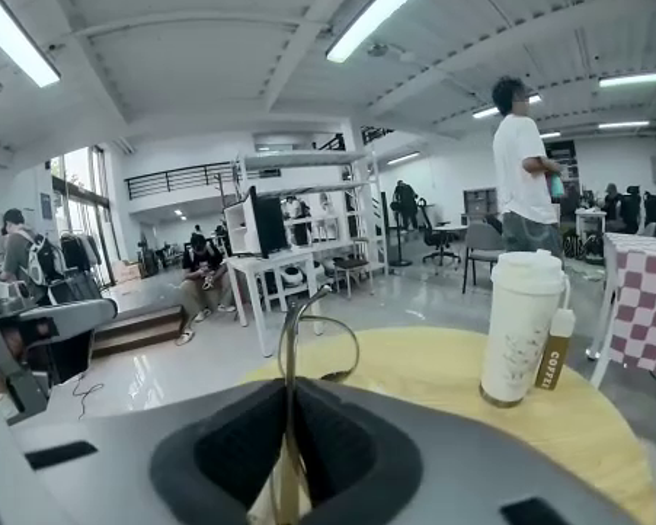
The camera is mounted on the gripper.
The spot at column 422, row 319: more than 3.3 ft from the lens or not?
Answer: yes
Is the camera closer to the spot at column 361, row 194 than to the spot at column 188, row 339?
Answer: no
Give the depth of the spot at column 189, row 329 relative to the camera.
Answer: 7.0 ft
